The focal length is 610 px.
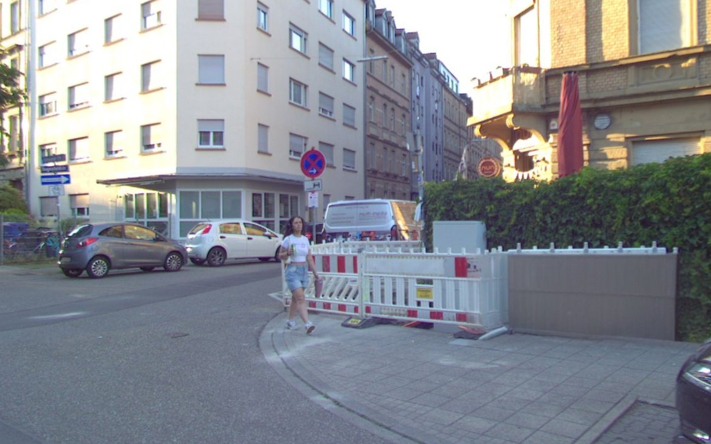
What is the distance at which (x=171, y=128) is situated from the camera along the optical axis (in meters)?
26.9

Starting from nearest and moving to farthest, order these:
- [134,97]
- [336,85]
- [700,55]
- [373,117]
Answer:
1. [700,55]
2. [134,97]
3. [336,85]
4. [373,117]

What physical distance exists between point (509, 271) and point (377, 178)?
36.9m

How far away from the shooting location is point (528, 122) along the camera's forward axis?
15614mm

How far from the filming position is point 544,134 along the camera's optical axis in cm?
1574

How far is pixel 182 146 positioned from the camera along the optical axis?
26.8 meters

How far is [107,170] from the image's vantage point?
3058 centimetres

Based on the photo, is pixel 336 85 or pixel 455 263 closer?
pixel 455 263

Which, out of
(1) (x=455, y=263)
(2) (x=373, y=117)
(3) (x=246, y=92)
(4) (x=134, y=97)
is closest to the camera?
(1) (x=455, y=263)

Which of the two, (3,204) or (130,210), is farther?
(3,204)

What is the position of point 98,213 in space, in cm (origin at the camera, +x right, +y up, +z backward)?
(-1297, 44, -3130)

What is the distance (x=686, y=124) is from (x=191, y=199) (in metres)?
19.7

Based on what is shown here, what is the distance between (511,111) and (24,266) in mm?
17001

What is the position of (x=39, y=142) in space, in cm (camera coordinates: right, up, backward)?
(-1812, 444, -3562)

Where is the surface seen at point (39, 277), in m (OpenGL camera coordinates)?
(-9.15, -1.55, -18.04)

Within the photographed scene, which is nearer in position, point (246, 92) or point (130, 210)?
point (246, 92)

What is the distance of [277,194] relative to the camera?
29.9m

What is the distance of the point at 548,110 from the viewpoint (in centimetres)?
1541

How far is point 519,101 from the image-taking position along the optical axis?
50.6ft

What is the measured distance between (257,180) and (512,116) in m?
13.8

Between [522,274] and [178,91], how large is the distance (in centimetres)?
2243

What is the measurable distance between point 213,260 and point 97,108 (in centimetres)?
1571

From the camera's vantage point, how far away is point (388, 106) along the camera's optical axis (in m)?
47.0
